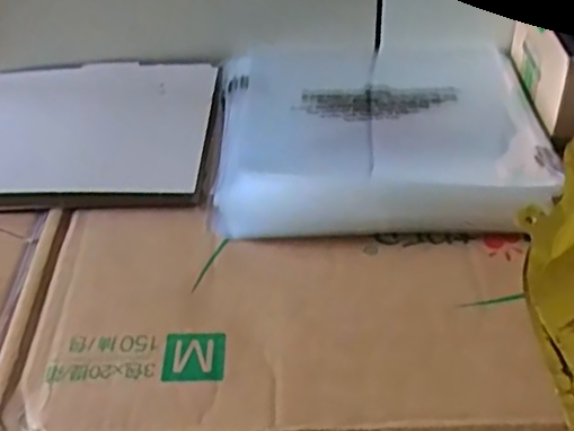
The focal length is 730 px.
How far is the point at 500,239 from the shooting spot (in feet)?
1.533

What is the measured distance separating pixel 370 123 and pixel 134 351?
0.243m

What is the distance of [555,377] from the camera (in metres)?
0.382

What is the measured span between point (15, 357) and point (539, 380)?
11.25 inches

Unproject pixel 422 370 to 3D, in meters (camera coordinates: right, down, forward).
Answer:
(0.071, 0.082, 0.388)

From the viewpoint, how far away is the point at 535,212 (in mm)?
444

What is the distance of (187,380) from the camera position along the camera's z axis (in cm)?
39.3

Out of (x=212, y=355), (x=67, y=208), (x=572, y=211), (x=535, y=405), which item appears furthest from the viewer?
(x=67, y=208)

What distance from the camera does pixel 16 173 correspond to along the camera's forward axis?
22.16 inches

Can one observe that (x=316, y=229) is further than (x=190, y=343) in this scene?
Yes

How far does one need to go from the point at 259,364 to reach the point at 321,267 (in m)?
0.084

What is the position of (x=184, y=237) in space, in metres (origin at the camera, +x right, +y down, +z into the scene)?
(-0.068, 0.015, 0.480)

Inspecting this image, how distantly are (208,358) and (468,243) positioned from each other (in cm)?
18.2

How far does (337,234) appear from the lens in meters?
0.473

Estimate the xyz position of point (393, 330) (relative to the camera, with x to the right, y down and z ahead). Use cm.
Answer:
(5.9, 6.4, 41.2)

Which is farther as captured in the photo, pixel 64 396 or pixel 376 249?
pixel 376 249

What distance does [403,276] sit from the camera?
446 millimetres

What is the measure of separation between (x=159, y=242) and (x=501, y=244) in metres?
0.219

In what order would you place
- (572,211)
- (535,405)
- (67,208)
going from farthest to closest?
(67,208), (572,211), (535,405)

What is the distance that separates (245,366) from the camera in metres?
0.397

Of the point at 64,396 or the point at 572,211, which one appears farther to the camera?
the point at 572,211

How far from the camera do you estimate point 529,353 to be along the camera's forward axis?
391mm

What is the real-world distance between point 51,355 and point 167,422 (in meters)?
0.086
